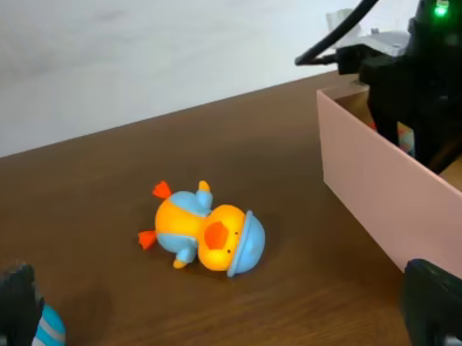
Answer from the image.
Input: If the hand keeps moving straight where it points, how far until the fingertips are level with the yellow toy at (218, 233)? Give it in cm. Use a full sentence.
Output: The yellow toy at (218, 233) lies ahead of the gripper tips, along the gripper axis, by 16.2 cm.
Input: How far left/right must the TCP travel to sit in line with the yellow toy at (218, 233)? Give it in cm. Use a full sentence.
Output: The lateral move that lines the hand up with the yellow toy at (218, 233) is 0.4 cm left.
